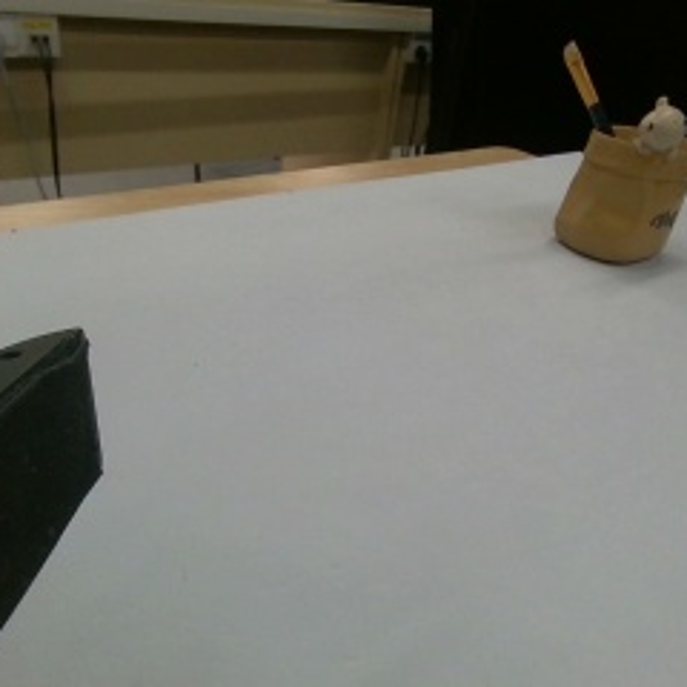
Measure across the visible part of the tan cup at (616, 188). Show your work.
Physical size: about 7.4 cm
Opposite edges: (575, 171), (678, 215)
Size in pixels = sqrt((678 - 575)^2 + (215 - 171)^2) = 112 px
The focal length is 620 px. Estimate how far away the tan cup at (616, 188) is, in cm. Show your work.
Distance = focal length * physical size / size in pixels = 620 * 7.4 / 112 = 41.0 cm
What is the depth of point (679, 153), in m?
0.394
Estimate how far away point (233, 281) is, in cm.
34.6
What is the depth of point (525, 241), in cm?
44.4
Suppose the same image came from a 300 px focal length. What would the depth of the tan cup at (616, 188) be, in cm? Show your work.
Distance = focal length * physical size / size in pixels = 300 * 7.4 / 112 = 19.8 cm
